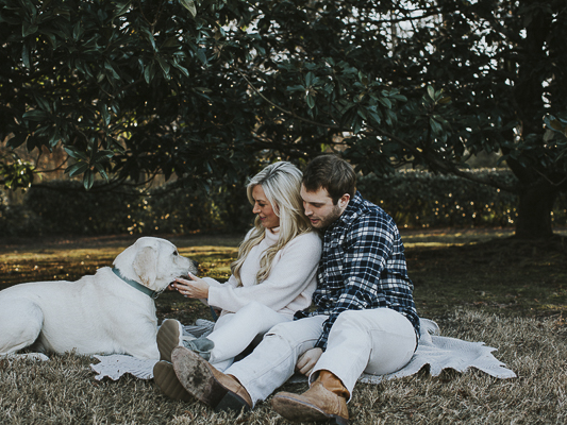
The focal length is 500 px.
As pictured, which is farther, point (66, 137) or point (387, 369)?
point (66, 137)

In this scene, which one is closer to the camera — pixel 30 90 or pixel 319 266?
pixel 319 266

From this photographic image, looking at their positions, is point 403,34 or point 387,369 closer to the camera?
point 387,369

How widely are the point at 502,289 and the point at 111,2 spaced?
18.0ft

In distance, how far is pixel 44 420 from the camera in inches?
93.3

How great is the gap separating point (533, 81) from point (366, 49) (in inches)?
113

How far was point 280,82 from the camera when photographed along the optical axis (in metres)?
6.07

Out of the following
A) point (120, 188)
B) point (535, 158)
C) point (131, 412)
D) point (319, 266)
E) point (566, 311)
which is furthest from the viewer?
point (120, 188)

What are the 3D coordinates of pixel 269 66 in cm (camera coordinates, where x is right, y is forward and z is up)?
(-20, 709, 209)

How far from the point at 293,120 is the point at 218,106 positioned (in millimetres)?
961

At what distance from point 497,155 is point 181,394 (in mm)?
29939

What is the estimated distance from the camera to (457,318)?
4672mm

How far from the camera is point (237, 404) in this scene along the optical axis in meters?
2.47

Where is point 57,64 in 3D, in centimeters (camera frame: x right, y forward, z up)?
(-239, 523, 157)

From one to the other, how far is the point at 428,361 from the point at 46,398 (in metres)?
2.21

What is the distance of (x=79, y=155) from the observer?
12.6ft

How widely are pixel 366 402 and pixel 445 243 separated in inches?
389

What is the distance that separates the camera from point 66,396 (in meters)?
2.66

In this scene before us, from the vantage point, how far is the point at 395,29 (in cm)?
1025

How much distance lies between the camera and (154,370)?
8.64 feet

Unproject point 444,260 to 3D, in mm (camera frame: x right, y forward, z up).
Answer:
(2859, 8856, -862)

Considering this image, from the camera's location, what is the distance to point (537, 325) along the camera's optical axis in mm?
4342

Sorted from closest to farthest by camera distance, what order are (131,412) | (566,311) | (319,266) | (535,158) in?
(131,412), (319,266), (566,311), (535,158)
